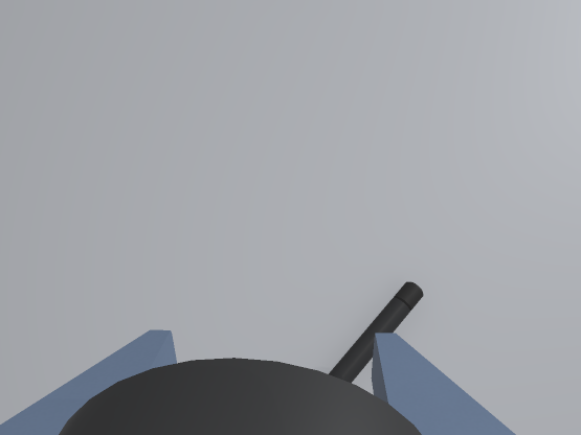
- What left-right and up-down translation of the end effector aligns it with the surface at x=233, y=49, leaving depth alone (inches)? A rough figure will do. Format: JSON Count right and up as positive.
- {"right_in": -1, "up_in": 3}
- fingers to the pen @ x=381, y=325 how far
Answer in inches. A rough figure will do. Format: JSON
- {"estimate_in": 2}
- Of the surface at x=297, y=301 and the surface at x=309, y=99, which do my fingertips lie closer to? Format: JSON
- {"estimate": "surface at x=297, y=301"}
